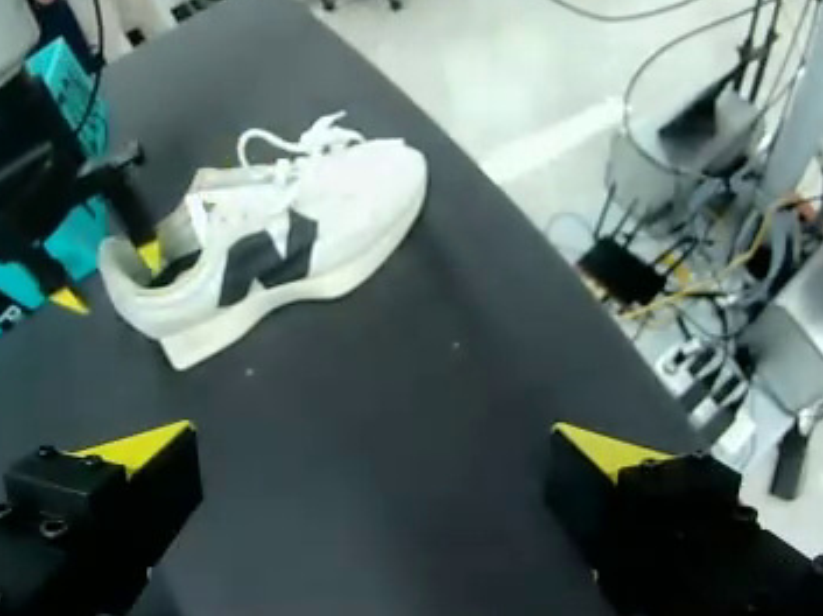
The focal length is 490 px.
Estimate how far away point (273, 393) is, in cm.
36.8
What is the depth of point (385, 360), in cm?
36.6
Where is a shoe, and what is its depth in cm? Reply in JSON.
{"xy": [259, 241], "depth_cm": 36.2}
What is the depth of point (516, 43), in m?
1.940
